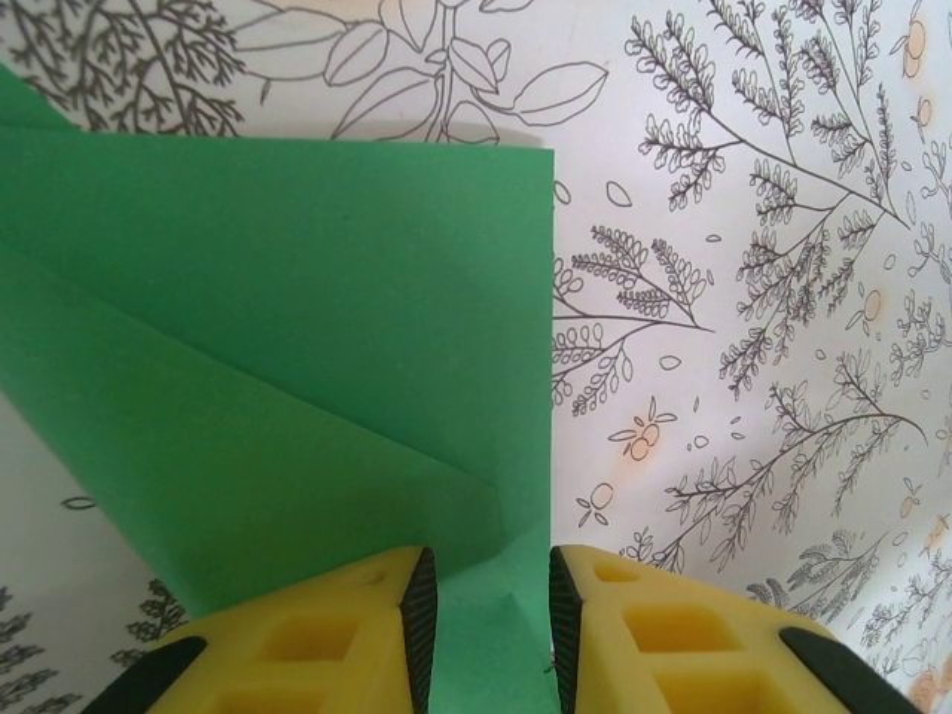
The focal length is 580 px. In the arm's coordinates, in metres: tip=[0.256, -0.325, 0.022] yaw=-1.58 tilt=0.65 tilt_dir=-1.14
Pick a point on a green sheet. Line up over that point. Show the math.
Green sheet: at (275, 345)
Going straight down, the gripper lands at: (469, 552)
Offset right in the image: about -0.029 m
Offset up in the image: about 0.040 m
Image right, in the arm's axes = (cos(yaw), sin(yaw)) = (cos(-1.58), sin(-1.58)) = (-0.009, -1.000)
Image up, in the arm's axes = (-sin(yaw), cos(yaw)) = (1.000, -0.009)
Move = offset right * image right + offset up * image up = -0.029 * (-0.009, -1.000) + 0.040 * (1.000, -0.009) = (0.040, 0.029) m
Goal = tip + move = (0.256, -0.325) + (0.040, 0.029) = (0.296, -0.296) m
Distance to move = sqrt(0.040^2 + 0.029^2) = 0.049 m
Lined up before moving (within 0.02 m)? 0.049 >= 0.02, so no
